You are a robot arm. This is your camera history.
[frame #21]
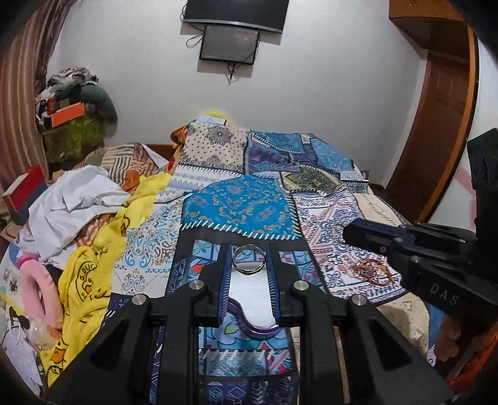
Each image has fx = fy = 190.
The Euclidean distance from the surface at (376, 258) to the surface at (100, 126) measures 74.1 inches.
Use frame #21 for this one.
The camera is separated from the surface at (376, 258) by 10.4 inches.
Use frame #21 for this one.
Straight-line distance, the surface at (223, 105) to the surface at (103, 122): 42.1 inches.
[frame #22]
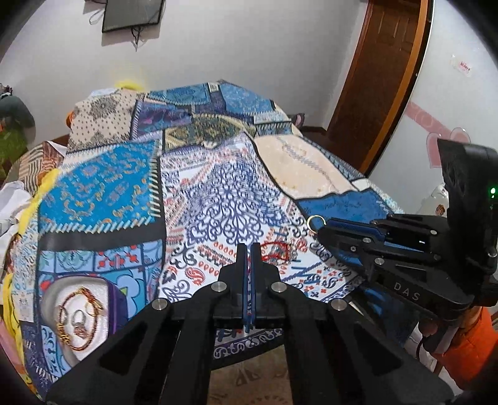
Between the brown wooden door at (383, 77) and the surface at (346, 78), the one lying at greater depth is the surface at (346, 78).
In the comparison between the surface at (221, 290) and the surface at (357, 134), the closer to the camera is the surface at (221, 290).
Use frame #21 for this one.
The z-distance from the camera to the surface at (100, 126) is 45.9 inches.
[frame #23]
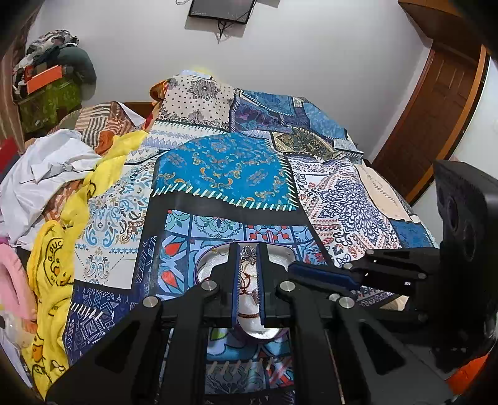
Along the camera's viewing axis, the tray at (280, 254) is 7.3 inches out.
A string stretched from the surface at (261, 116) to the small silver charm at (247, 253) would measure 22.9 inches.
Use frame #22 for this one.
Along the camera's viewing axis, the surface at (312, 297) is 5.3 inches out.
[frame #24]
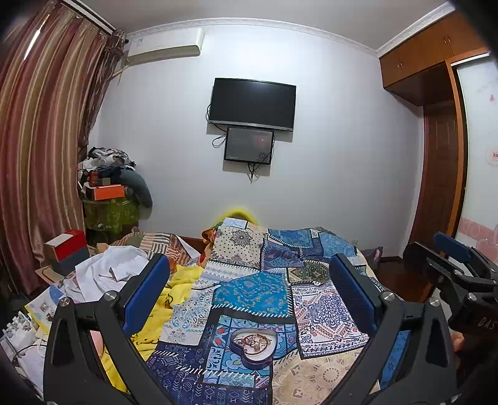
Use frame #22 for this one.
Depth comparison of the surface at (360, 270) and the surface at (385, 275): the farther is the surface at (360, 270).
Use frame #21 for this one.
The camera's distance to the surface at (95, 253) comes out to 14.8 inches.
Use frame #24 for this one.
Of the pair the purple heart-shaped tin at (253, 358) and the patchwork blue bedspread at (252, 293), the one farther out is the patchwork blue bedspread.
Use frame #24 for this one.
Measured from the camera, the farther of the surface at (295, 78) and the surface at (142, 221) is the surface at (142, 221).
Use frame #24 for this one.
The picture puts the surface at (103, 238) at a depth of 52.0 inches.
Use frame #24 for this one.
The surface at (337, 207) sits 68.7 inches from the camera.
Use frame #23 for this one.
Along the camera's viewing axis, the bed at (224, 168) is 11.9 inches out.
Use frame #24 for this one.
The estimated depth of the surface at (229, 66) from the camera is 58.5 inches.
